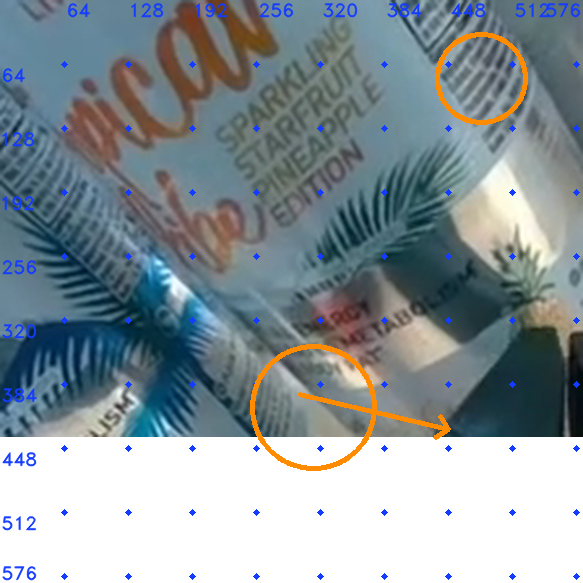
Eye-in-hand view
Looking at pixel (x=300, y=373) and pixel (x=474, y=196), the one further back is pixel (x=300, y=373).
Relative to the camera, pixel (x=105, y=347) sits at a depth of 13.2 cm.
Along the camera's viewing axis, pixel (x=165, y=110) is 10.4 cm out.
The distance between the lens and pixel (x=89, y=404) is 13.1 cm.
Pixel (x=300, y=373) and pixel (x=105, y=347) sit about 2.8 cm from each other.
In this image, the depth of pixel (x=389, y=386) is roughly 12.1 cm.
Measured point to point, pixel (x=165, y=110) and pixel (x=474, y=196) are 3.9 cm apart.
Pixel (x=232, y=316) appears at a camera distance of 12.6 cm.
